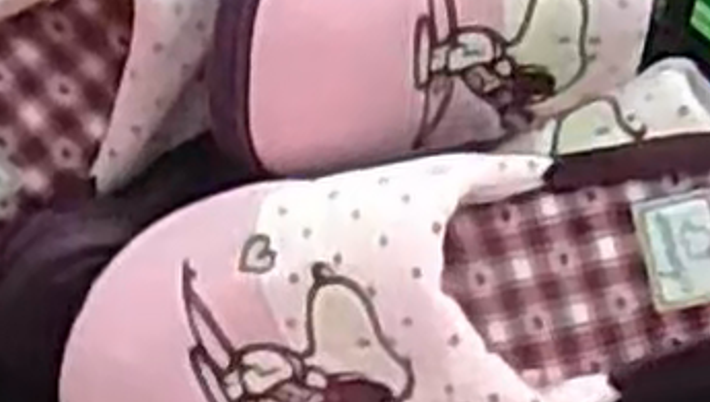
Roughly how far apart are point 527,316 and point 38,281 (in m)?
0.159

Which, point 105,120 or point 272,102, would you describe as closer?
point 272,102

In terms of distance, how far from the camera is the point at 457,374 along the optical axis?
16.61 inches

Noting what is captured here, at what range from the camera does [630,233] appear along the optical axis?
46.5 centimetres

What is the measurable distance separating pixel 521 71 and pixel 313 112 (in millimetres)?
73

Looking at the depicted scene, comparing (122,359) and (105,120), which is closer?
(122,359)

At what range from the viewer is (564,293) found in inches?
18.27

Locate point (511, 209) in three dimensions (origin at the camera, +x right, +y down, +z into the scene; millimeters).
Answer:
(49, 3, 467)

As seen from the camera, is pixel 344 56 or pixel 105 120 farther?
pixel 105 120

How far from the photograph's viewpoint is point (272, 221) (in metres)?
0.443

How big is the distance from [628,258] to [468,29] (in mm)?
88

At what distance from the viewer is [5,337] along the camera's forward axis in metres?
0.498

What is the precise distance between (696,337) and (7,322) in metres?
0.222

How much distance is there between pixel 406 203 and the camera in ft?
1.392

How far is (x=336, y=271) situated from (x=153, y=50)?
103 millimetres

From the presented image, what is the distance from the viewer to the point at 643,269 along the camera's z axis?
0.463 metres

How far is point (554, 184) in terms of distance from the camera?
467 millimetres

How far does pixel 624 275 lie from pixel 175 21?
16.1cm

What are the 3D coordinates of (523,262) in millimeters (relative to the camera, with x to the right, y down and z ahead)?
(53, 19, 466)

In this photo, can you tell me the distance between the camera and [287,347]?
44.1 cm

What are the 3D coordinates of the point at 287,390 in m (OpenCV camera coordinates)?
(-0.020, 0.056, 0.447)
